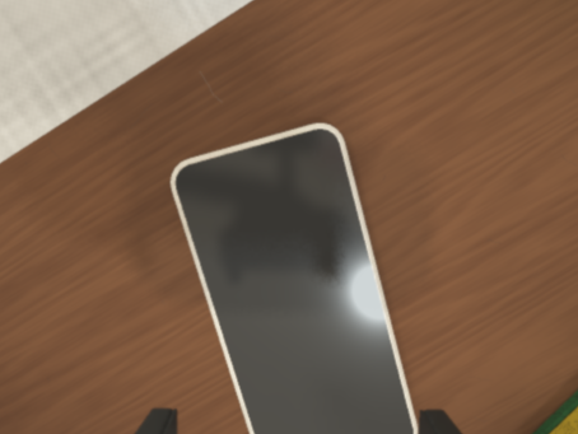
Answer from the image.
(1) What depth would a depth sensor at the camera report for point (x=213, y=148)?
Solution: Approximately 20.1 centimetres
(2) Length of the straight line joining the phone at (x=297, y=301) and point (x=96, y=391)?
Solution: Approximately 9.8 centimetres
(3) What is the true 3D distance from point (x=148, y=108) to point (x=213, y=148)?
Solution: Approximately 3.0 centimetres
(4) I need the actual distance from point (x=429, y=326) to point (x=325, y=190), not the on-screen one.
Solution: Approximately 7.6 centimetres
(5) I want to know how far point (x=148, y=108) is from the camera.
Solution: Approximately 19.9 centimetres
(6) Camera-to-phone at (x=297, y=301) range?
Solution: Approximately 20.3 centimetres
